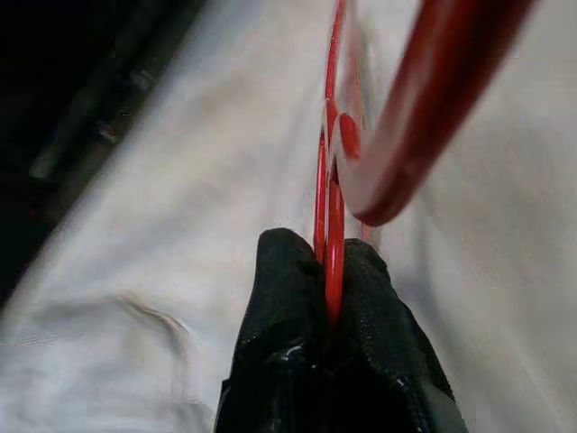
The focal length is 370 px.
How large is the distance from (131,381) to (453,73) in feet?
0.859

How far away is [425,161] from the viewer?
0.269 feet

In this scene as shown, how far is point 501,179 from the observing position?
164 mm

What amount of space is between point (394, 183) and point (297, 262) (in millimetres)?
28

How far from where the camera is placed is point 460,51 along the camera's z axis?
0.234ft

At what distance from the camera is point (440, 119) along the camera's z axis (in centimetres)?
8.2

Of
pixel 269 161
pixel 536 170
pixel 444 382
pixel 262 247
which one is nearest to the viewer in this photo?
pixel 444 382

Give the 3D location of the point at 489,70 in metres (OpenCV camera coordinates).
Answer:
(0.046, -0.033, 0.083)

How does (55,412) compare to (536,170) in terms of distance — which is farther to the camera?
(55,412)

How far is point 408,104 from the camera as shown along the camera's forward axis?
0.269 feet

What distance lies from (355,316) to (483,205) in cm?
12.9

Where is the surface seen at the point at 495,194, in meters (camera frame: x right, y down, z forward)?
(0.094, -0.009, 0.164)

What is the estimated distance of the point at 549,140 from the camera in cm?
15.9

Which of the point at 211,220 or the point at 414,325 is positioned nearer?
the point at 414,325

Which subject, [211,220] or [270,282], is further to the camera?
[211,220]

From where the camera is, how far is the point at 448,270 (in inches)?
6.25

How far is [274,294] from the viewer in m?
0.066

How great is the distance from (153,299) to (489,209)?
231mm

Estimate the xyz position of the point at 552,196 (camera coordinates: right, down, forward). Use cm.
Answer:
(10.9, -0.7, 14.9)

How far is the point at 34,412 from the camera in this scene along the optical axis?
296mm

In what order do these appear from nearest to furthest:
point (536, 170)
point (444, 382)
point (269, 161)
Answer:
point (444, 382)
point (536, 170)
point (269, 161)
